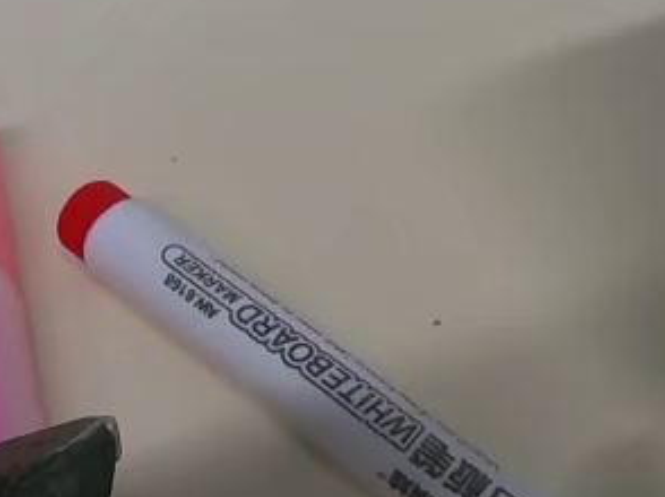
Q: Which is the far one, the red marker at (396, 464) or the spot at pixel (39, 245)? Tell me briefly.
A: The spot at pixel (39, 245) is the farther one.
Q: How much distance separates the camera from the spot at pixel (35, 138)? Tell me briefly.
A: It's roughly 167 mm from the lens.
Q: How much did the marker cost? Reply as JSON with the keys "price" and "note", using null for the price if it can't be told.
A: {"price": null, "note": "The photo does not show what the marker cost."}
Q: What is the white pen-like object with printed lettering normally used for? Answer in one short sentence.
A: It is used for writing or drawing on a whiteboard.
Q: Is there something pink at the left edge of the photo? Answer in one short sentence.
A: Yes, part of something pink shows at the left edge.
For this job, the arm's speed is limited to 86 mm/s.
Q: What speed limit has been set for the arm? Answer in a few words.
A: 86 mm/s
